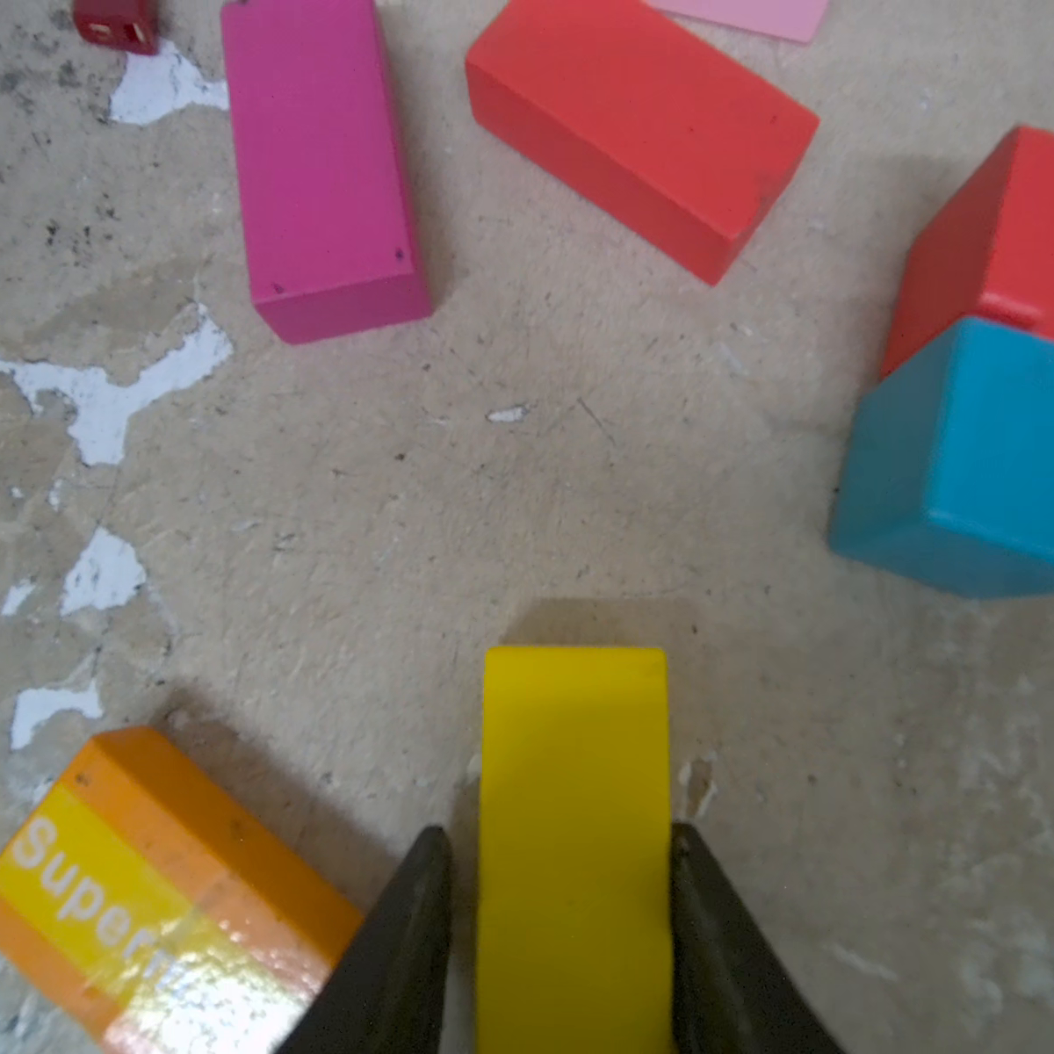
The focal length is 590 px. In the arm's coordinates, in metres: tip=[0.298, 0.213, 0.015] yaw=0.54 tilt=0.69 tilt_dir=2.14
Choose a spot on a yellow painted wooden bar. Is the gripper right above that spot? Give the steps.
Yellow painted wooden bar: at (573, 729)
Spot straight below the gripper: (545, 863)
Error right in the picture ≈ 0.005 m
Error up in the picture ≈ 0.019 m
Picture right, in the arm's axes = (cos(yaw), sin(yaw)) = (cos(0.54), sin(0.54)) = (0.858, 0.514)
Picture up, in the arm's axes = (-sin(yaw), cos(yaw)) = (-0.514, 0.858)
Move = error right · picture right + error up · picture up = 0.005 · (0.858, 0.514) + 0.019 · (-0.514, 0.858) = (-0.005, 0.019) m
Goal = tip + move = (0.298, 0.213) + (-0.005, 0.019) = (0.293, 0.232) m
Length of the move = √((-0.005)² + 0.019²) = 0.01965 m
Lined up (within 0.02 m)? 0.01965 < 0.02, so yes
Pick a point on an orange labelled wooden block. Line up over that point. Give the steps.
Orange labelled wooden block: at (149, 875)
Spot straight below the gripper: (545, 863)
Error right in the picture ≈ -0.056 m
Error up in the picture ≈ 0.001 m
Picture right, in the arm's axes = (cos(yaw), sin(yaw)) = (cos(0.54), sin(0.54)) = (0.858, 0.514)
Picture up, in the arm's axes = (-sin(yaw), cos(yaw)) = (-0.514, 0.858)
Move = error right · picture right + error up · picture up = -0.056 · (0.858, 0.514) + 0.001 · (-0.514, 0.858) = (-0.049, -0.028) m
Goal = tip + move = (0.298, 0.213) + (-0.049, -0.028) = (0.249, 0.185) m
Length of the move = √((-0.049)² + (-0.028)²) = 0.056 m
Lined up before moving (within 0.02 m)? 0.056 ≥ 0.02, so no
